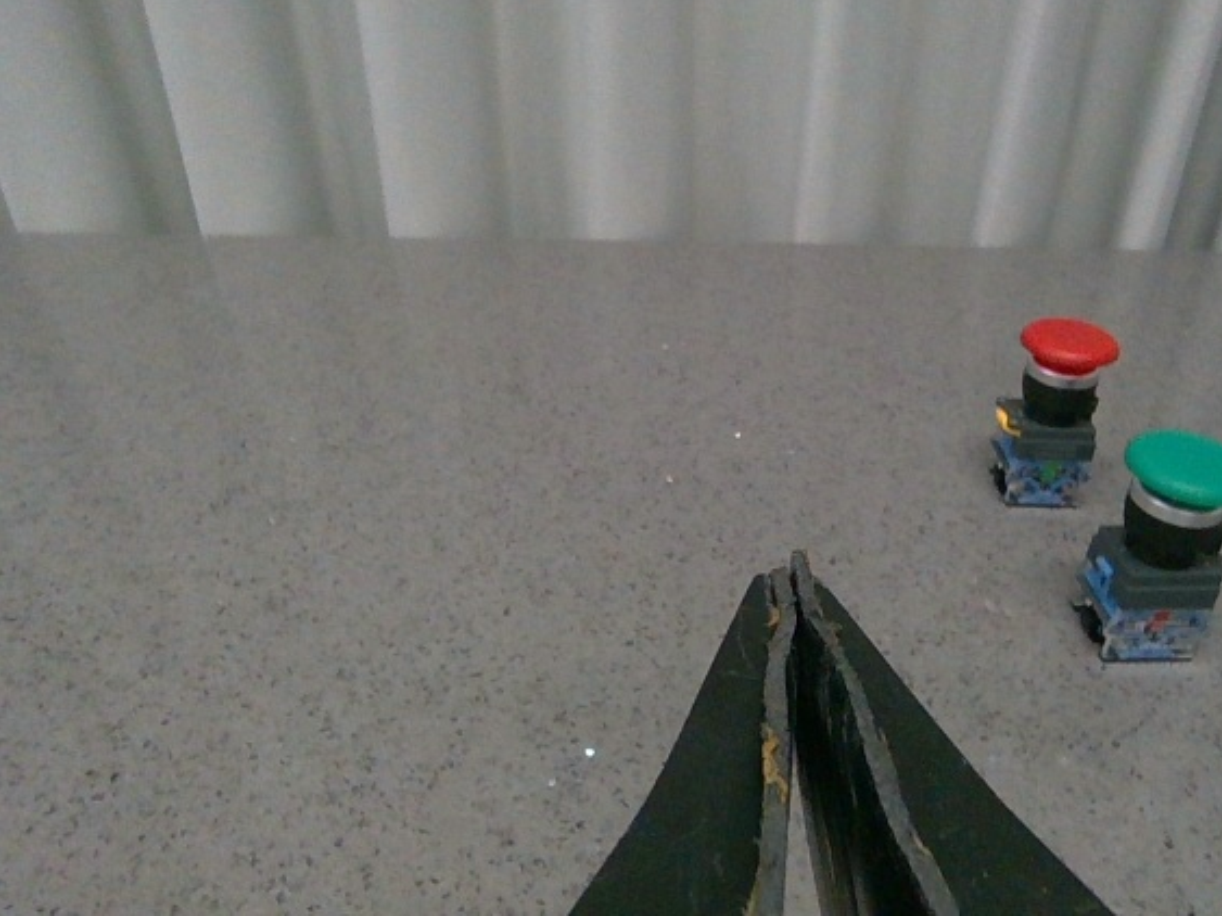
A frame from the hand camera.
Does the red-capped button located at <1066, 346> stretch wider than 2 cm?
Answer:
yes
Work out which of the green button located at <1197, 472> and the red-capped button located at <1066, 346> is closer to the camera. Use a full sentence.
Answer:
Comparing the green button located at <1197, 472> and the red-capped button located at <1066, 346>, the smaller distance from the camera belongs to the green button.
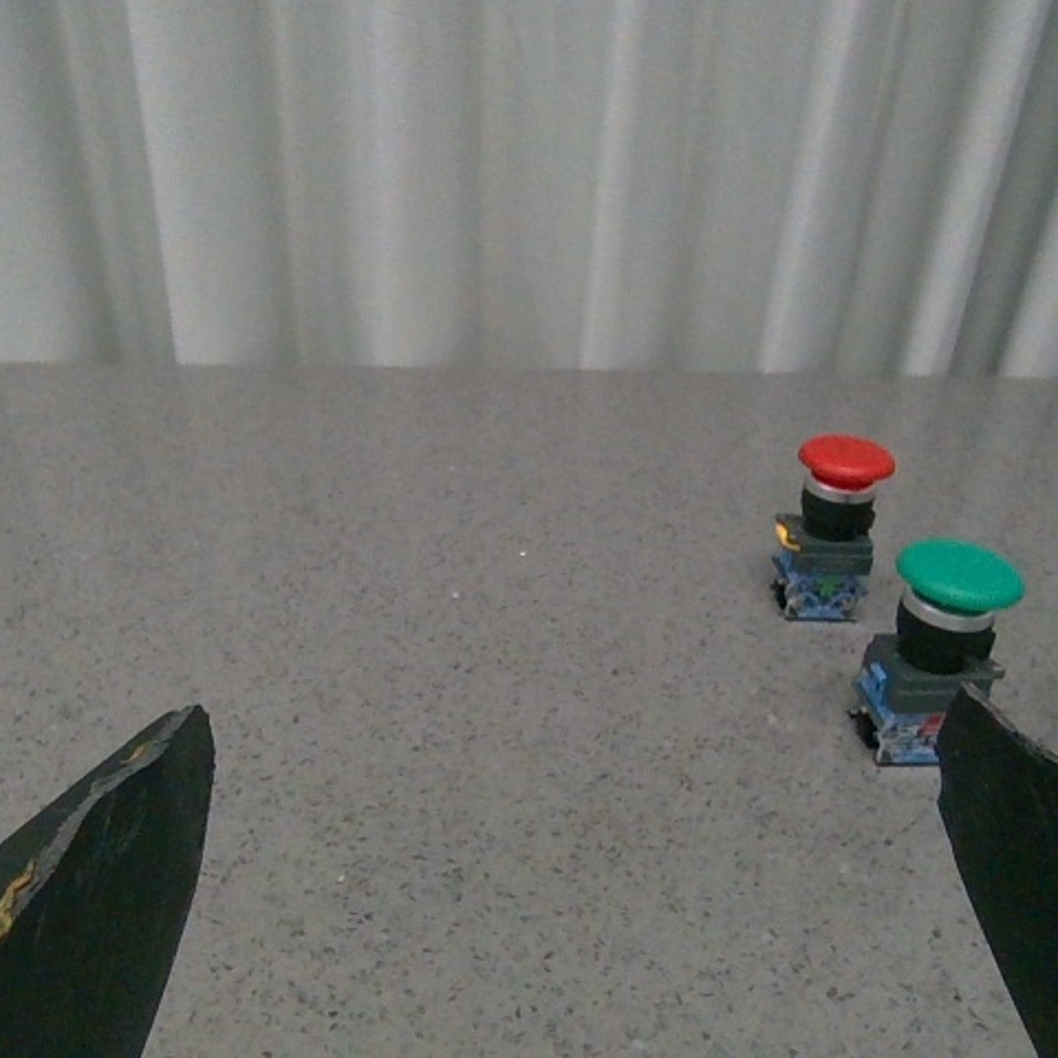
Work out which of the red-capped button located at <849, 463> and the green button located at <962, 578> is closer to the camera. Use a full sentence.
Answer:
Comparing the red-capped button located at <849, 463> and the green button located at <962, 578>, the smaller distance from the camera belongs to the green button.
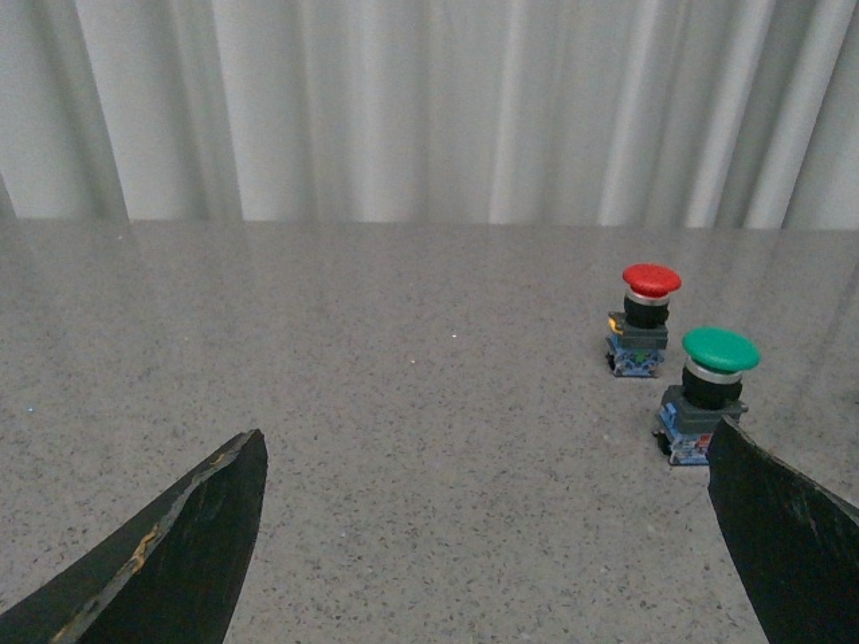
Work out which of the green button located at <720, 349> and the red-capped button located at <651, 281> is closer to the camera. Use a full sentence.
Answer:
Comparing the green button located at <720, 349> and the red-capped button located at <651, 281>, the smaller distance from the camera belongs to the green button.
